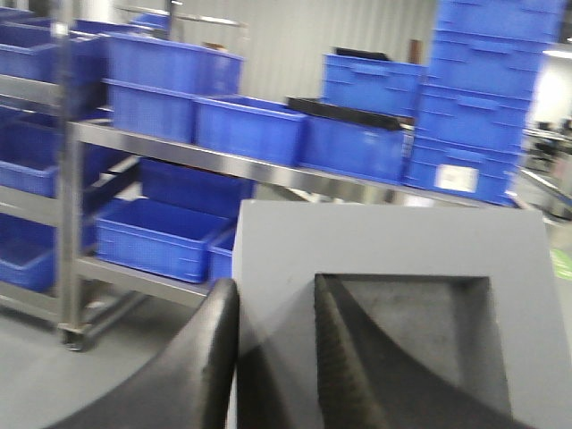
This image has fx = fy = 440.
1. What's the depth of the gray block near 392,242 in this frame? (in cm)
The camera is 13.4 centimeters from the gray block near 392,242.
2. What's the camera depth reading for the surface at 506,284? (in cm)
It's roughly 13.2 centimeters from the lens.
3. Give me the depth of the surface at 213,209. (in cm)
186.8 centimeters or so.
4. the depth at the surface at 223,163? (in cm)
Approximately 136.3 centimeters.
